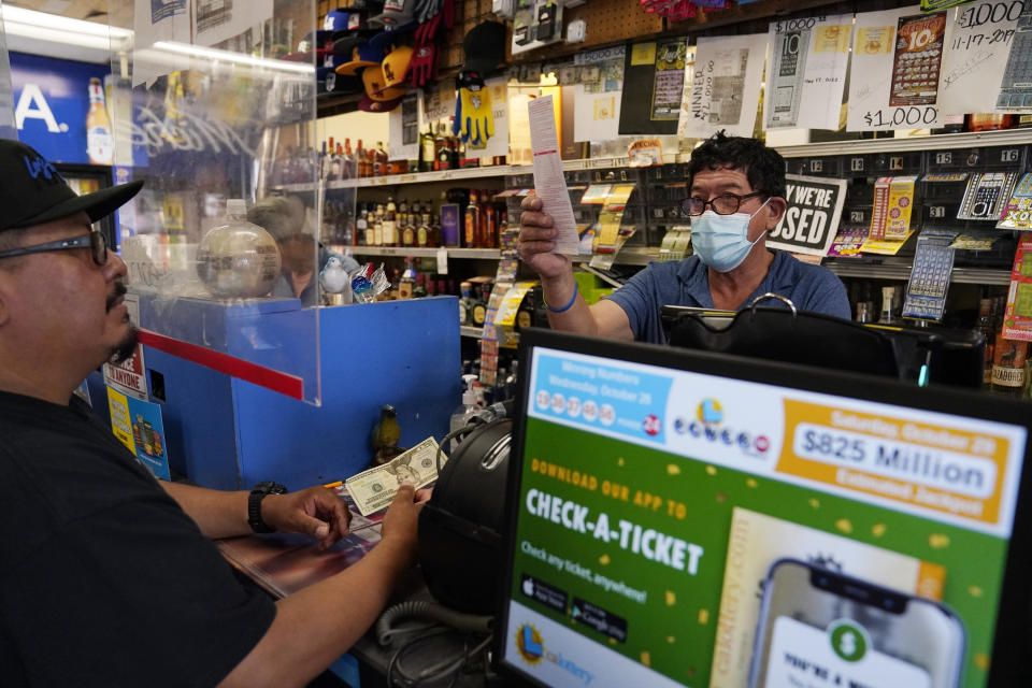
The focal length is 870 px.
What's the camera depth reading for the blue face mask at [722, 239]? Roughly is fine.
Answer: 1.5m
Does the white paper note at [552, 174] or the hanging glove at [474, 109] sit farther from the camera?
Answer: the hanging glove
Tell me which of the eyeglasses at [716, 203] and the spot at [362, 495] is more distant from the lens.
Answer: the eyeglasses at [716, 203]
Looking at this photo, what's the depth of the dollar bill at [391, 476]? Roughly is fine.
Answer: 1.2m
I'd like to know the distance between the eyeglasses at [716, 203] and the dollar bill at [391, 476]. Roughly is fine.
Answer: 0.7m
